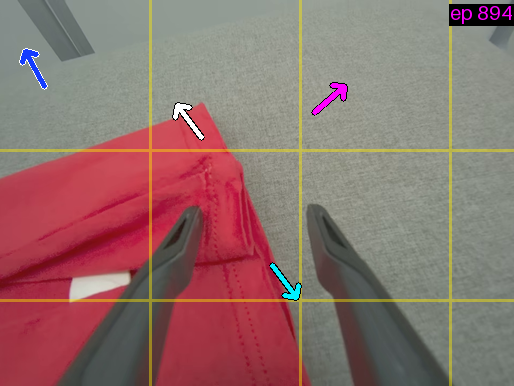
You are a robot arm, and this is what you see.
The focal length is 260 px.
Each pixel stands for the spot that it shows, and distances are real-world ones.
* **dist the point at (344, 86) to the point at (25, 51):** 65.5 centimeters
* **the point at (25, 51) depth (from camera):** 49.9 centimeters
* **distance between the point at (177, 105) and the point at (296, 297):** 15.4 centimeters
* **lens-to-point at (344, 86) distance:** 19.3 centimeters
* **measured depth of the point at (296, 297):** 11.6 centimeters
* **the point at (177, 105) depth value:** 19.2 centimeters
